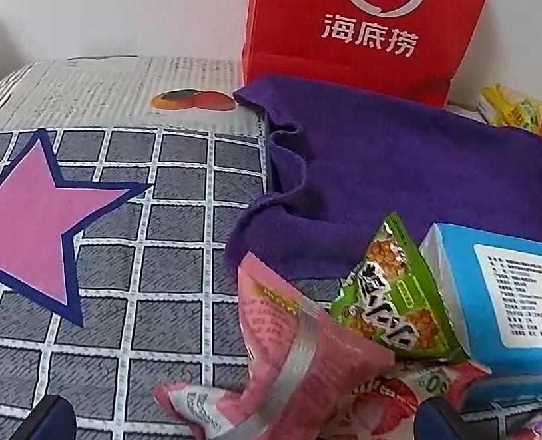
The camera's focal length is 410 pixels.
<question>I'd like to know which is nearer the camera: pixel [263, 76] or pixel [133, 377].</question>
<answer>pixel [133, 377]</answer>
<question>In this picture, how far from the camera is pixel [368, 274]? Measure in cm.</question>
<answer>19.0</answer>
<question>Find the depth of pixel [287, 176]. Measure in cm.</question>
<answer>26.3</answer>
<question>What is the depth value of pixel [287, 413]? Measure in cm.</question>
<answer>13.9</answer>
<question>Depth of pixel [14, 401] from the viewer? Measure in cm.</question>
<answer>15.8</answer>
<question>Checking: how far is pixel [412, 253] from my camera right now? Measure in cm.</question>
<answer>17.8</answer>
